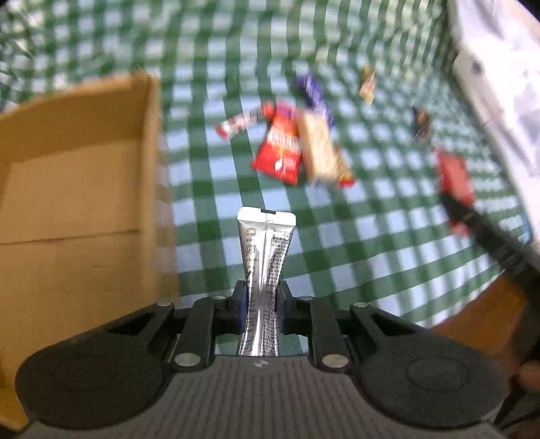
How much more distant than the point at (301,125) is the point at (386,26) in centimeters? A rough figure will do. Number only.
8
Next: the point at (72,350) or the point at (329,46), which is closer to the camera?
point at (72,350)
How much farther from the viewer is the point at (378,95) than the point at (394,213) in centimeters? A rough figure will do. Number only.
11
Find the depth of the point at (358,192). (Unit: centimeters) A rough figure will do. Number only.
35
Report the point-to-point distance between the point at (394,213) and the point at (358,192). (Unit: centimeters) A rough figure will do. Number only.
7
